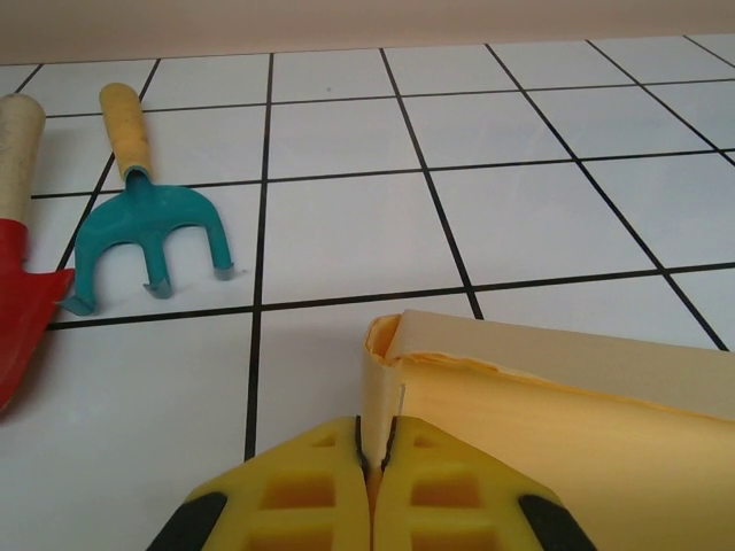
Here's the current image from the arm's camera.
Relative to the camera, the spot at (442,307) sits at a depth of 21.0 cm.
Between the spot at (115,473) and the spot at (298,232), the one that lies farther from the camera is the spot at (298,232).
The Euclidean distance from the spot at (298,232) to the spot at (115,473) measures 13.7 cm.
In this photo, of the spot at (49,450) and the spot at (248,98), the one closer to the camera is the spot at (49,450).
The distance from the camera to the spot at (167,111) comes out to 33.6 cm.
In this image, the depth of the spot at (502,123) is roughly 32.4 cm.
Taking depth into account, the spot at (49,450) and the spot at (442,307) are 16.5 cm apart.
